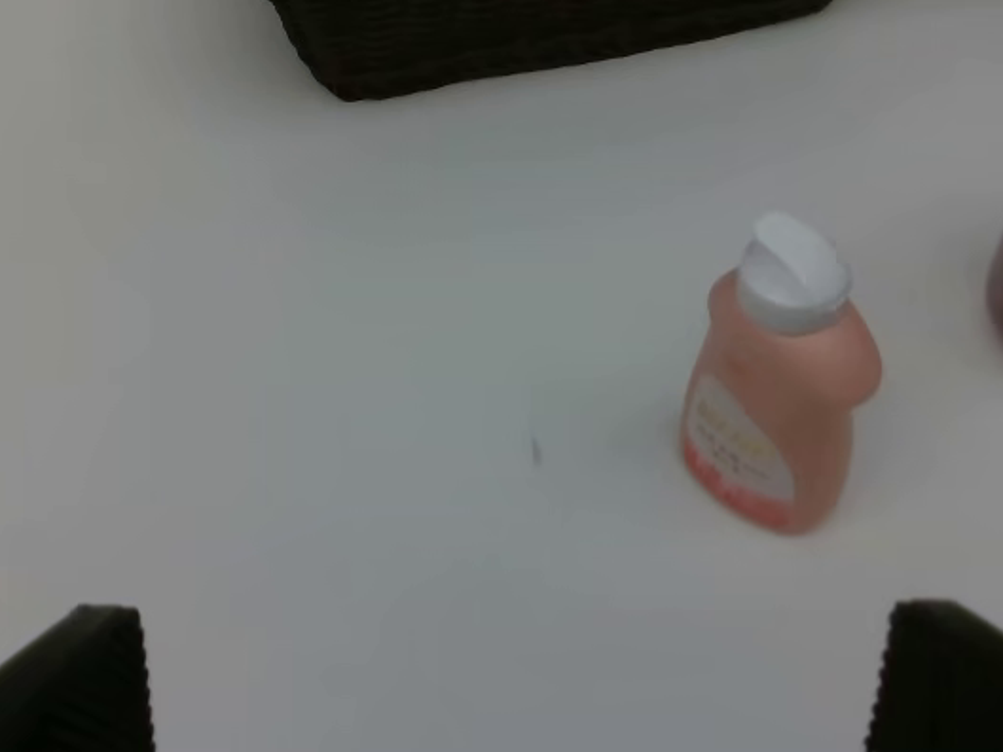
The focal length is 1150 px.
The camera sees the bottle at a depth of 319 millimetres.
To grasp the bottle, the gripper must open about 49 millimetres.
